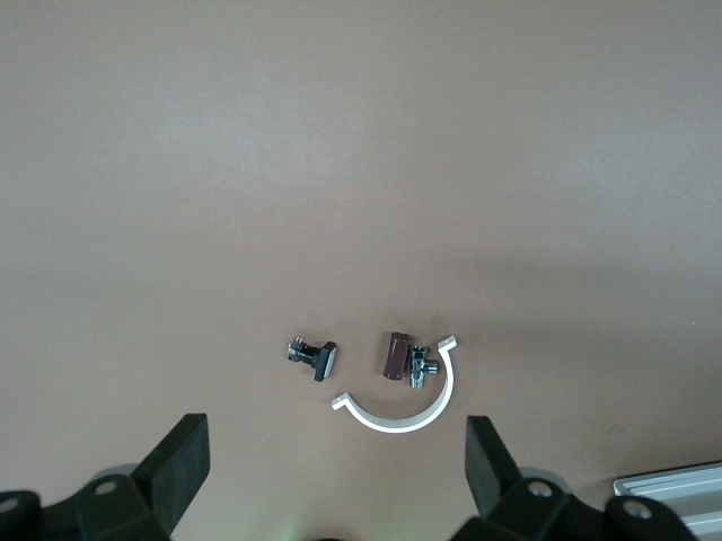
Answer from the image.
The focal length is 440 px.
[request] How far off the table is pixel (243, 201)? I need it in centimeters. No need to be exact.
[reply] 0 centimeters
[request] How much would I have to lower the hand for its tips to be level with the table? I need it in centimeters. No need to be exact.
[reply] 44 centimeters
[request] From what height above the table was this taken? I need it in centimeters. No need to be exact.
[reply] 59 centimeters
